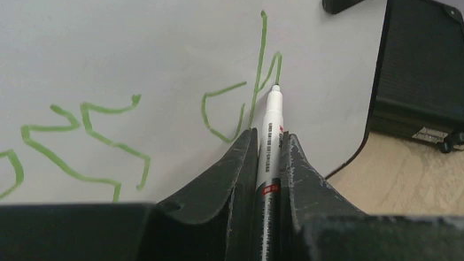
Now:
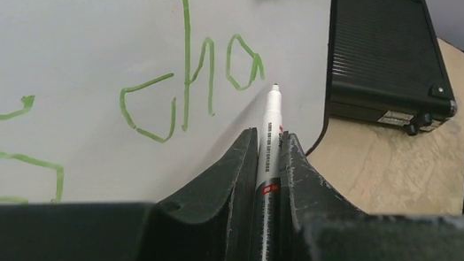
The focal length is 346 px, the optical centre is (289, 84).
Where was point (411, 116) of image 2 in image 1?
[445, 134]
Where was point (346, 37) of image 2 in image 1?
[385, 54]
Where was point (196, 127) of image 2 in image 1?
hidden
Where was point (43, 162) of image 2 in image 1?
[137, 152]
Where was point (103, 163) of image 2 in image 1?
[180, 157]
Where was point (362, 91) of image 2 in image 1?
[399, 107]
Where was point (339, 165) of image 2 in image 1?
[372, 176]
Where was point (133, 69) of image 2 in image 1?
[216, 76]
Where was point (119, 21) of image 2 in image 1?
[213, 35]
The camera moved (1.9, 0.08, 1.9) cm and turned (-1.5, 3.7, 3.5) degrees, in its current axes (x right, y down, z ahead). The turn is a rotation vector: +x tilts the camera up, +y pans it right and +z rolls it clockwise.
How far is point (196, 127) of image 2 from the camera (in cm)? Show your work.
In image 1: hidden, so can't triangulate
Estimated depth ≈ 18.4 cm
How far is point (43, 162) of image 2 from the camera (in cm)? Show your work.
In image 1: (137, 152)
Lens distortion: small
Corrected for the turn = (137, 152) rotated by (1.5, -3.7, -3.5) degrees = (115, 155)
Parallax in x = 115 − 43 = 72 px
Pixels from centre = 115 − 289 = -174 px
Depth = (focal length × move right − pixels from centre × move ahead) ÷ parallax = (346 × 1.9 − (-174) × 1.9) ÷ 72 = (657.4 − (-330.6)) ÷ 72 = 988 ÷ 72 = 13.7 cm
